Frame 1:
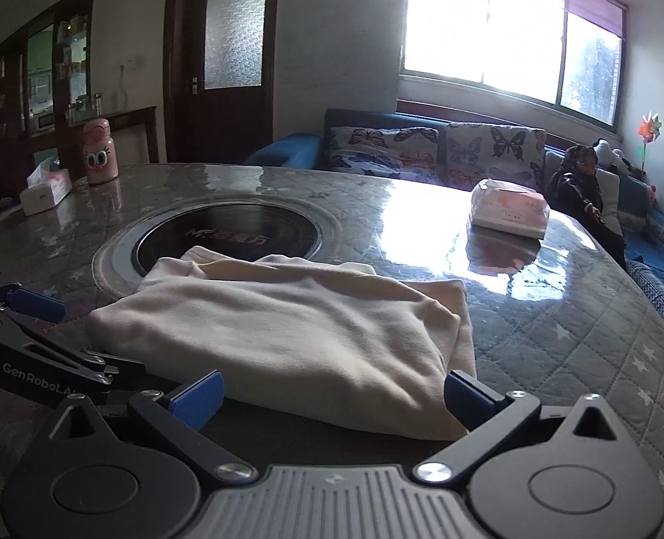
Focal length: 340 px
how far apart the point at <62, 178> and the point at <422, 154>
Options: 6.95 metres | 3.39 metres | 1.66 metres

1.66 metres

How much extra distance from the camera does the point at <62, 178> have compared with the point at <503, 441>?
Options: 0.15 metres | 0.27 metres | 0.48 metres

0.48 metres

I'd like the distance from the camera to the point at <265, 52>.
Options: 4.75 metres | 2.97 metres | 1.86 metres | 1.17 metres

1.86 metres

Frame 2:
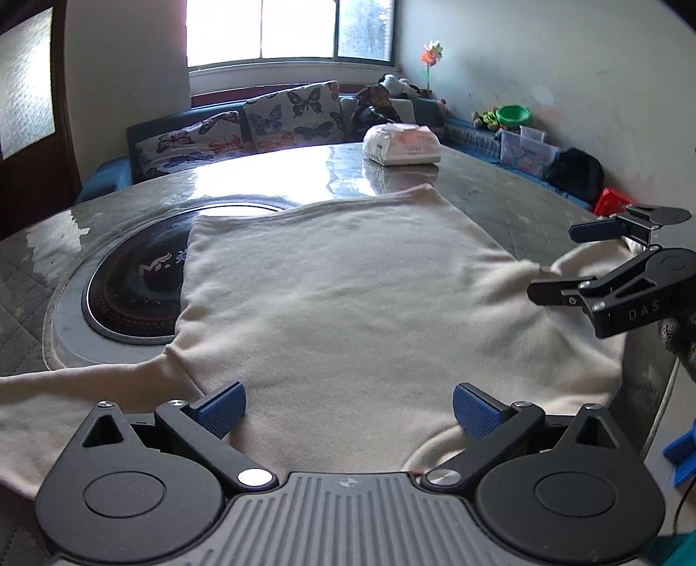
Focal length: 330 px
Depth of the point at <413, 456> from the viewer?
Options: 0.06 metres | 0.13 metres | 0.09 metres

0.13 metres

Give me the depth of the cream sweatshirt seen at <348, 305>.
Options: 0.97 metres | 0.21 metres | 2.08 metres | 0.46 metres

0.21 metres

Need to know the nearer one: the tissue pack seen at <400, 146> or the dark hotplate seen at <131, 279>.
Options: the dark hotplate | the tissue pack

the dark hotplate

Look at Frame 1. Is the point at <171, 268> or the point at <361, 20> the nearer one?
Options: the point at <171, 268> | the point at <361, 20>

the point at <171, 268>

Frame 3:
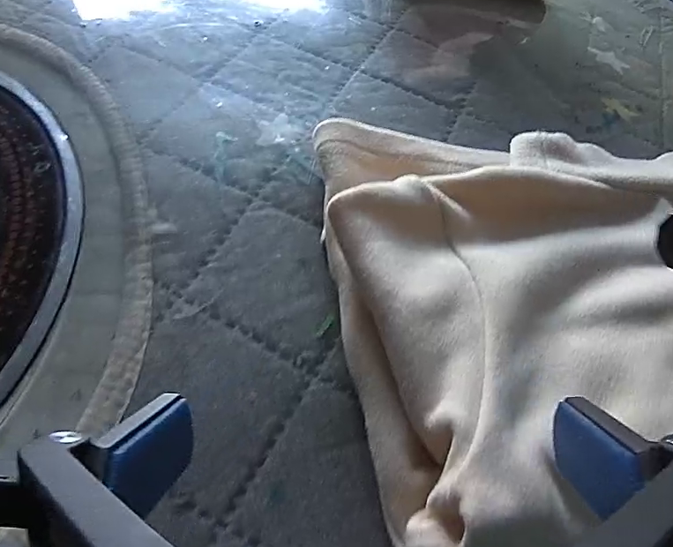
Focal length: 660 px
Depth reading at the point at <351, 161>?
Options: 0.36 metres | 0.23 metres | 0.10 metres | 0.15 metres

0.23 metres

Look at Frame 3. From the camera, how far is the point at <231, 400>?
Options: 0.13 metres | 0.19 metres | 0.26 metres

0.19 metres

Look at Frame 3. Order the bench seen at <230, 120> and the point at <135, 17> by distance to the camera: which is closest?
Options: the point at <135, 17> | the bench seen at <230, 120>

the bench seen at <230, 120>

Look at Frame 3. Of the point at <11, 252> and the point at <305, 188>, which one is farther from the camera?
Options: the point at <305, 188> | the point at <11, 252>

the point at <305, 188>

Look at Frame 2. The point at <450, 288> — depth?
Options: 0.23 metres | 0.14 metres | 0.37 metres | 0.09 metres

0.23 metres

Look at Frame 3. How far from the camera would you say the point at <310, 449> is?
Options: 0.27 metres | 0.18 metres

0.18 metres

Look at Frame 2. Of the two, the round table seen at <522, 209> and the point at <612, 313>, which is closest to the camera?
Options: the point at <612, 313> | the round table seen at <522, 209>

the point at <612, 313>

